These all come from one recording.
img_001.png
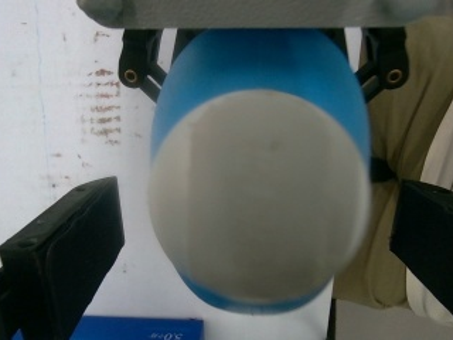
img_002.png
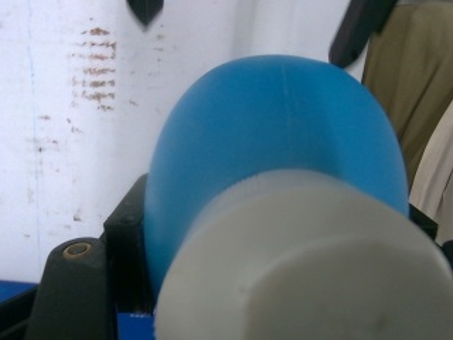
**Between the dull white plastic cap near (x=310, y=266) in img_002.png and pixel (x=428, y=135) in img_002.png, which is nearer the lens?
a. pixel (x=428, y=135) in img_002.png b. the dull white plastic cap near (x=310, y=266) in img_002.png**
b.

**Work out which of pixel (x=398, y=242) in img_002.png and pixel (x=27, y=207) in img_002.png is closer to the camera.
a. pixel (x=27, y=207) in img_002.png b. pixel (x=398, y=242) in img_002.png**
b.

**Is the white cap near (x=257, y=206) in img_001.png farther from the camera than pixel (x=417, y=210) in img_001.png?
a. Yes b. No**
b.

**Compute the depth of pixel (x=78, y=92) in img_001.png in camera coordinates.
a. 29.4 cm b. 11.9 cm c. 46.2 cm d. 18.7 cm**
a.

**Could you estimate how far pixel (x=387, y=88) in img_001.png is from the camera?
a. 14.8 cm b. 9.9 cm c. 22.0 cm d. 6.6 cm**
b.

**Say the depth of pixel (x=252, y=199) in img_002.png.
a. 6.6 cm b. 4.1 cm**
a.

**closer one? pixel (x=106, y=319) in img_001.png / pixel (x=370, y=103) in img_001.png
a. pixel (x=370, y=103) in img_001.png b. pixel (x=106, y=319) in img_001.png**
b.

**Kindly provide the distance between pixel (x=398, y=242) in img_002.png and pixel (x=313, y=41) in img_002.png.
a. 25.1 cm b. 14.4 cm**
a.

